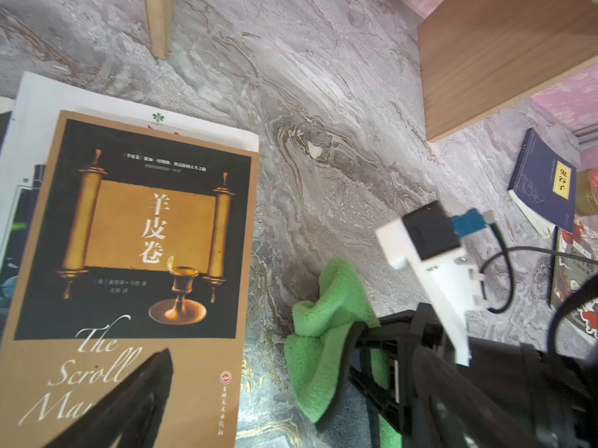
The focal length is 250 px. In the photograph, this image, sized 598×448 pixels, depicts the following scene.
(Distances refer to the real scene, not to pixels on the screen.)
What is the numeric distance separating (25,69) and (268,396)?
34.2cm

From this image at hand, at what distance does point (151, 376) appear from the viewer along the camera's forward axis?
83 mm

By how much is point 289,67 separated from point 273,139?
0.318 ft

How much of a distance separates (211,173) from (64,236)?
0.358 feet

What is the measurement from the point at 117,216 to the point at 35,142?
82 millimetres

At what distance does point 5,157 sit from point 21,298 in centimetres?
10.0

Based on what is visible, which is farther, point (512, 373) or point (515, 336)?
point (515, 336)

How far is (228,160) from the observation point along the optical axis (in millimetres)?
222

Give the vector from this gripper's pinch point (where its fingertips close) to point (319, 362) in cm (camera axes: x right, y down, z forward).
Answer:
(1.7, 4.8, 9.3)

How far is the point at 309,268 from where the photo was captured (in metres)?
0.284

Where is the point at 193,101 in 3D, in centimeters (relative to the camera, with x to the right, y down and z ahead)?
(-10.8, -11.8, 25.3)

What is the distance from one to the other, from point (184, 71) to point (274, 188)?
0.474ft

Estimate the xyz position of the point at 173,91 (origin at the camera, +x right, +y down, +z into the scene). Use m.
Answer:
(-0.126, -0.124, 0.246)

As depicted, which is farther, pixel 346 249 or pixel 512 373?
pixel 346 249

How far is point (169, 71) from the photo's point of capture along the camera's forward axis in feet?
0.811

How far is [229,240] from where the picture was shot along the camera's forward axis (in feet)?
0.699

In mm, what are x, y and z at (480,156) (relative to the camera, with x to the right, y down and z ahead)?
(327, -115, 462)

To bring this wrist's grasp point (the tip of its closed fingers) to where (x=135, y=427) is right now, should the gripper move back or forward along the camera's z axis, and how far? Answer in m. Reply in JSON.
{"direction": "back", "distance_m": 0.017}

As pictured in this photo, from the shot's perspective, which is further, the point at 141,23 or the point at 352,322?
the point at 141,23

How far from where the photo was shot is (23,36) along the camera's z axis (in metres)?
0.200

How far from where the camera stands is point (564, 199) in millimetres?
506

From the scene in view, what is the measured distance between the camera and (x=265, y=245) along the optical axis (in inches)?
10.46

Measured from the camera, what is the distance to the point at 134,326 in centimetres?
17.9

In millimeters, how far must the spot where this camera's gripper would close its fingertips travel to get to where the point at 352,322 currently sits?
113

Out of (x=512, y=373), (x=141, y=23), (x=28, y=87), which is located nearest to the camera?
(x=512, y=373)

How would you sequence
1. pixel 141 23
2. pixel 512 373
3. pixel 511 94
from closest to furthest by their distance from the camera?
pixel 512 373
pixel 141 23
pixel 511 94

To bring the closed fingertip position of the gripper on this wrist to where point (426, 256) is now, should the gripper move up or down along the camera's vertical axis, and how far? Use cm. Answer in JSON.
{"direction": "up", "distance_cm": 3.0}
